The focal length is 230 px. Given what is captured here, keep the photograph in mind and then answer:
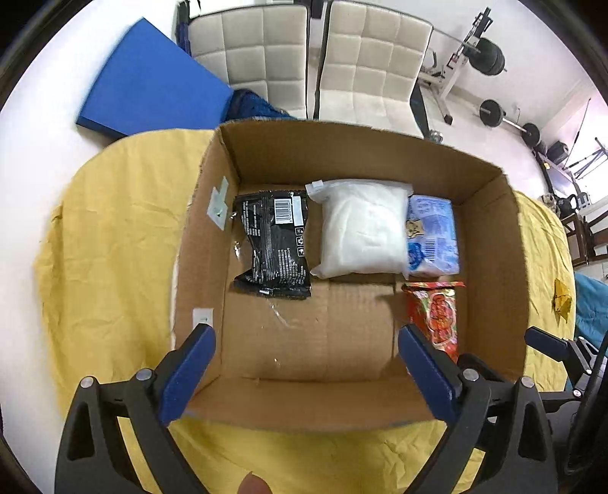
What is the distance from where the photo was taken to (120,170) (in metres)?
0.285

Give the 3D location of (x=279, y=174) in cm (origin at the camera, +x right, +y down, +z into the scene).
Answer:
(-2.9, -10.1, 27.0)

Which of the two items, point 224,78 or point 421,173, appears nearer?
point 421,173

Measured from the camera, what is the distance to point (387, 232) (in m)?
0.226

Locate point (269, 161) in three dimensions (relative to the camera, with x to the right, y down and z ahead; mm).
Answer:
(-38, -110, 248)

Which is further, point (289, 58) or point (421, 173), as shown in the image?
point (289, 58)

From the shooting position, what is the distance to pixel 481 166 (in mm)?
197

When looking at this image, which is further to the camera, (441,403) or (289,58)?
(289,58)

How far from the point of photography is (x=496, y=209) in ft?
0.677

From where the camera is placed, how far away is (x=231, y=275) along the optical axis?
0.262 meters

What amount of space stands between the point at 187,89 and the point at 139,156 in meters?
0.330

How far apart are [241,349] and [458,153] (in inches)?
12.75

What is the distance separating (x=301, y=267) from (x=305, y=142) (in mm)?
130

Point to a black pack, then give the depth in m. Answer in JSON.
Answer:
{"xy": [274, 243], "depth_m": 0.250}

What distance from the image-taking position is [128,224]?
0.875 feet

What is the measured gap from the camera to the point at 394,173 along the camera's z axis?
0.244 m

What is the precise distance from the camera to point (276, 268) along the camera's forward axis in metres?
0.246

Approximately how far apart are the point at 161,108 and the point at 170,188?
12.98 inches
